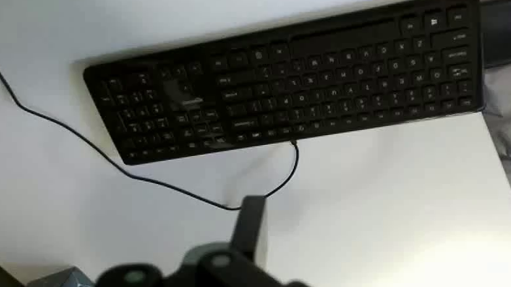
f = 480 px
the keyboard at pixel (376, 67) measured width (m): 0.133
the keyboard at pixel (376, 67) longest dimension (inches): 17.5
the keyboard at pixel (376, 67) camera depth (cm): 51.7
